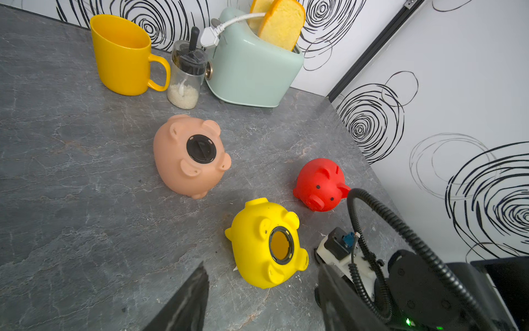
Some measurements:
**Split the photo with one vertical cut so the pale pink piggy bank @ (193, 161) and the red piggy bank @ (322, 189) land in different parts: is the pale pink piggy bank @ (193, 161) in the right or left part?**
left

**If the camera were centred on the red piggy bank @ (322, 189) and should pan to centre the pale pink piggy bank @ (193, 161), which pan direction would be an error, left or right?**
right

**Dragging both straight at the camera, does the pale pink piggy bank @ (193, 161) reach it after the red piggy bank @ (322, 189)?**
no

